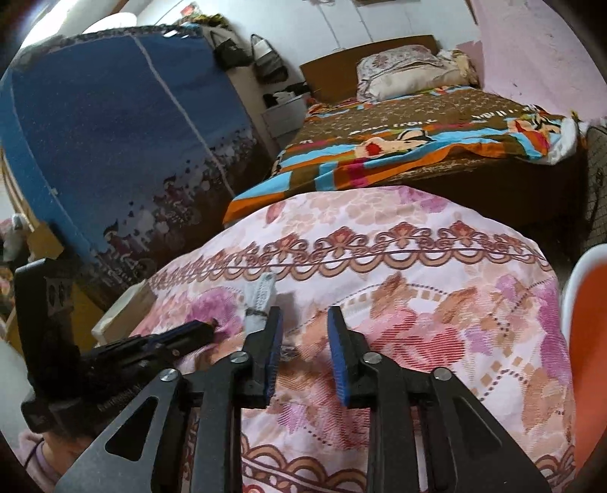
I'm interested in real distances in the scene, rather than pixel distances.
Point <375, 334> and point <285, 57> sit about 104.1 in from each other.
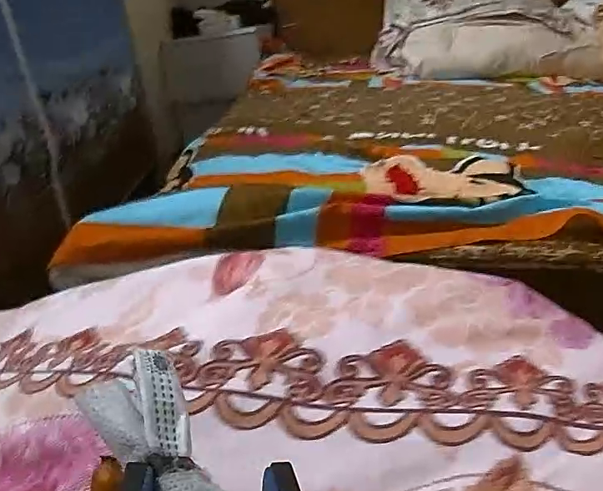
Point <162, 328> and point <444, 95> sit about 55.6 in from each other.
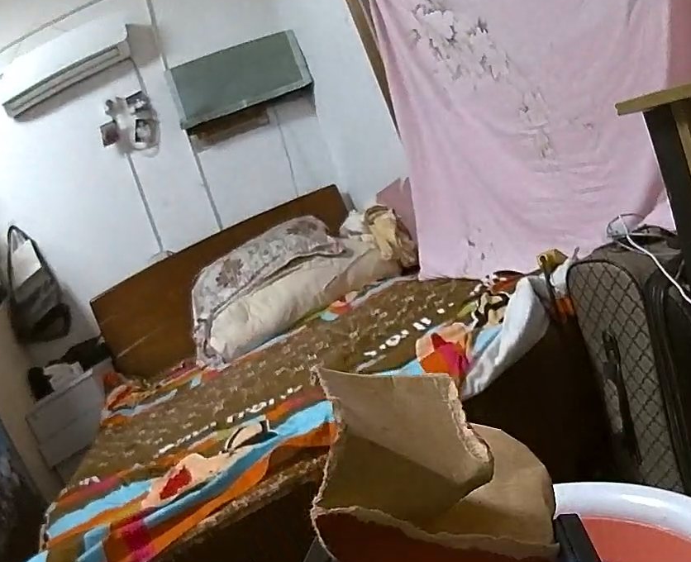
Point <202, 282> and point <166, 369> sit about 19.3 in from each other.
